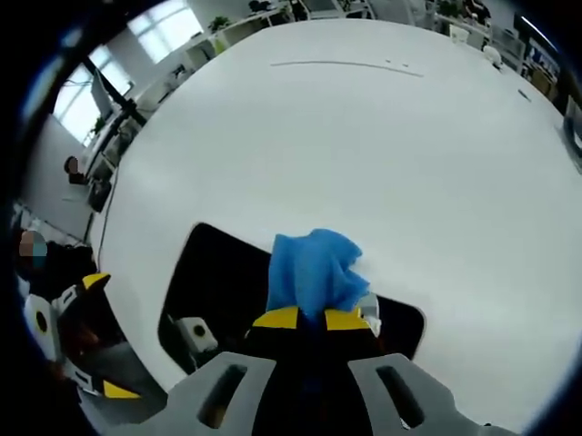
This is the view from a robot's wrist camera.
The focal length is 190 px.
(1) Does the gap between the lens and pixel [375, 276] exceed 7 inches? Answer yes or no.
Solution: no
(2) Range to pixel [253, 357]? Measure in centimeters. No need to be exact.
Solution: 6 centimeters
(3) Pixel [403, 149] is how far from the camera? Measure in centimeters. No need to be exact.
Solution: 17 centimeters
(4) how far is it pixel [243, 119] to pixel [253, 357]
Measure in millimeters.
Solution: 279 millimeters
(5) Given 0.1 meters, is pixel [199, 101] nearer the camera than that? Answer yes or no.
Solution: no
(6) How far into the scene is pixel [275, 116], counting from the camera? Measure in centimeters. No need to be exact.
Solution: 23 centimeters
